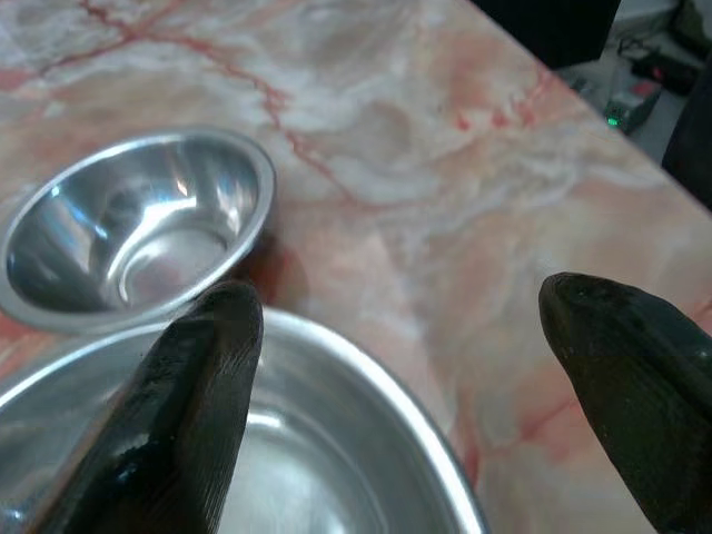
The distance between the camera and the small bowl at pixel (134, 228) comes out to 21.8 cm.
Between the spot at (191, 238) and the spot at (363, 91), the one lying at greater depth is the spot at (363, 91).
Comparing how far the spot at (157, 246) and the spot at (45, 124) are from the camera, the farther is the spot at (45, 124).
